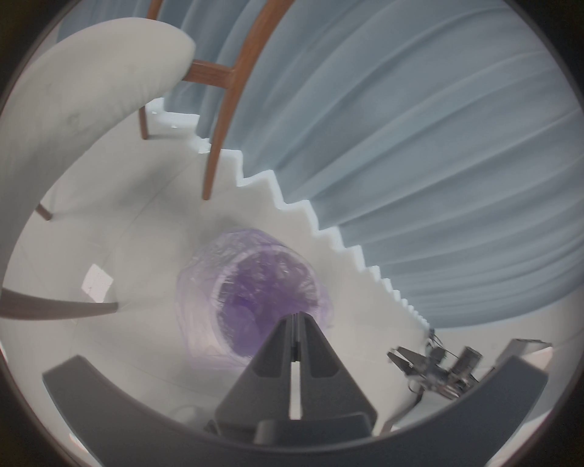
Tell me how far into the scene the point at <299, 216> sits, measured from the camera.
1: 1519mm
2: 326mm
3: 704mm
3
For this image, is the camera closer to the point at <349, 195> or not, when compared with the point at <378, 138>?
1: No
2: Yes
1
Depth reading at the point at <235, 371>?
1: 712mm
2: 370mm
2
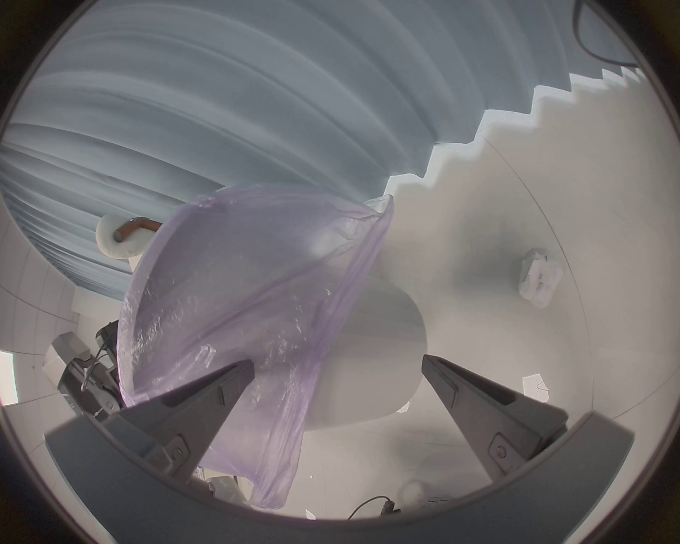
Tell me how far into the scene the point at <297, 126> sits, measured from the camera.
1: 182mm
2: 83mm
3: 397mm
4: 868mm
3
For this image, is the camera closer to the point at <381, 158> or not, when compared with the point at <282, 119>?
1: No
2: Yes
1
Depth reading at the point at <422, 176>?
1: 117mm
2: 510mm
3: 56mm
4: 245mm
2
